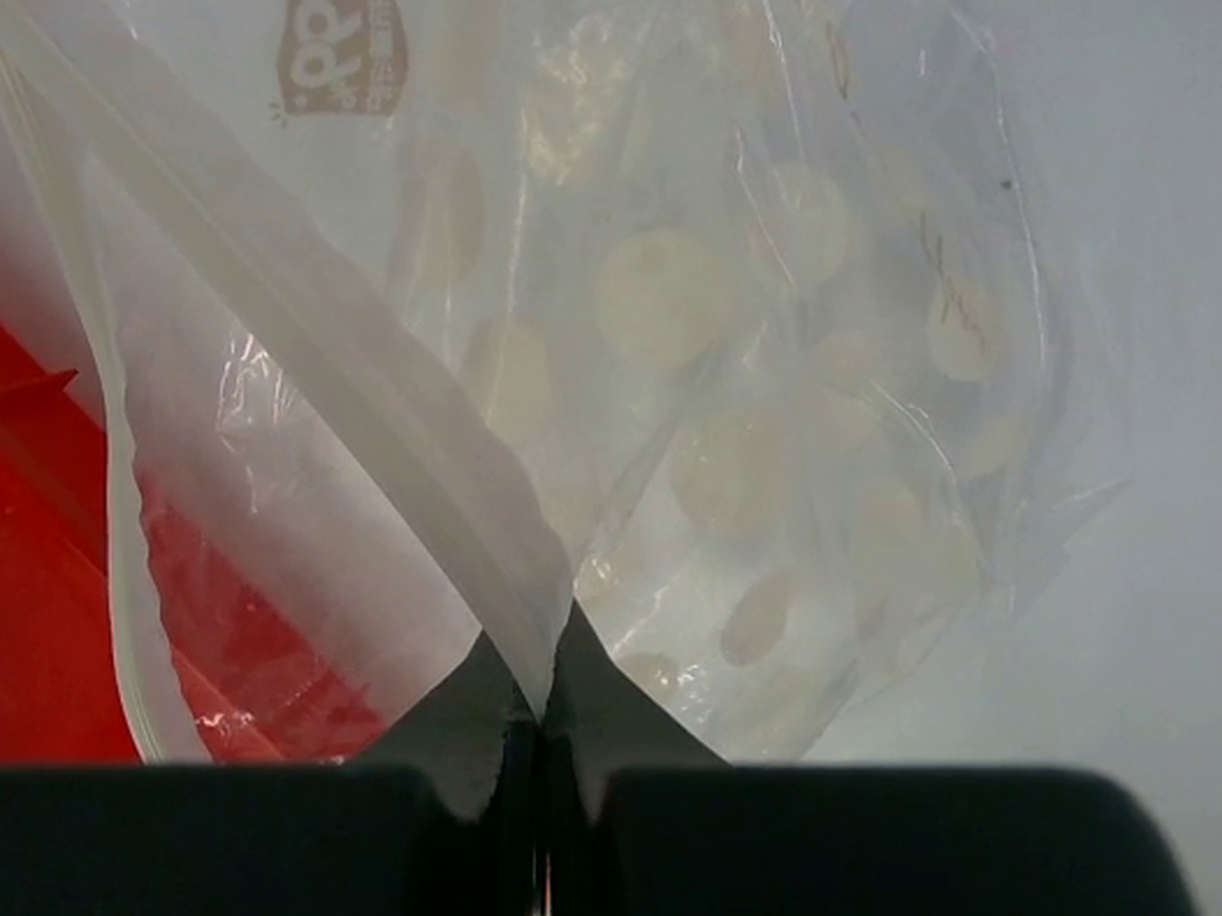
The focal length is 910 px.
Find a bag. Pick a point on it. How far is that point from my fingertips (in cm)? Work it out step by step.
Where the fingertips would meet: at (538, 610), depth: about 14.9 cm
Bag: at (522, 267), depth: about 27.8 cm
Ahead = object depth - fingertip depth = 27.8 - 14.9 = 12.9 cm
Right of the fingertips: about -0.6 cm
Down from the fingertips: about -8.8 cm
Straight-line distance = sqrt(ahead^2 + right^2 + down^2) = sqrt(12.9^2 + (-0.6)^2 + (-8.8)^2) = 15.6 cm
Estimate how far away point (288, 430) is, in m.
0.30
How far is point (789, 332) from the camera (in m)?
0.28
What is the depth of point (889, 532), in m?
0.29
